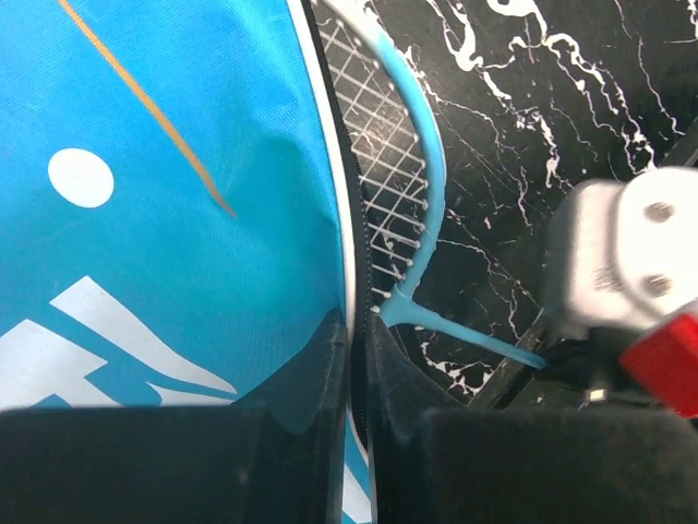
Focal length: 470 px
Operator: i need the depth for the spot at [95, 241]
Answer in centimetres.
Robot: ~21.9 cm
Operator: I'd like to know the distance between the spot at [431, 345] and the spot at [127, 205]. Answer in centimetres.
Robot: ~21.5 cm
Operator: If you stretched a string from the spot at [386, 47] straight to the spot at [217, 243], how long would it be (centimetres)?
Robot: ~15.1 cm
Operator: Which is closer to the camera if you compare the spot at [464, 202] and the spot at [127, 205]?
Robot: The spot at [127, 205]
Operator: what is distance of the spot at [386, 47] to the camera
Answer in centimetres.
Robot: ~27.2 cm
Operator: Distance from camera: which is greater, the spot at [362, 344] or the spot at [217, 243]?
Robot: The spot at [217, 243]
